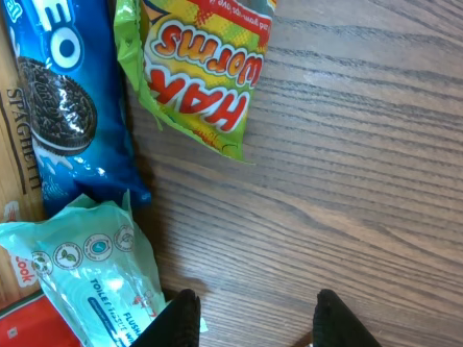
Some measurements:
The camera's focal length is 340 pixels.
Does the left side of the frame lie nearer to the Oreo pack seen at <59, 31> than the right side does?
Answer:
yes
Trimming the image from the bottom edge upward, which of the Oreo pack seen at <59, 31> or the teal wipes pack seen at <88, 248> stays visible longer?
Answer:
the Oreo pack
